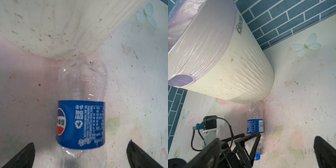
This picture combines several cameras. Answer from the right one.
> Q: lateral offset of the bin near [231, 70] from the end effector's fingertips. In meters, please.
Looks like 0.079 m left.
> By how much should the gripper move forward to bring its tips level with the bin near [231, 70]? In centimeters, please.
Close to 15.4 cm.
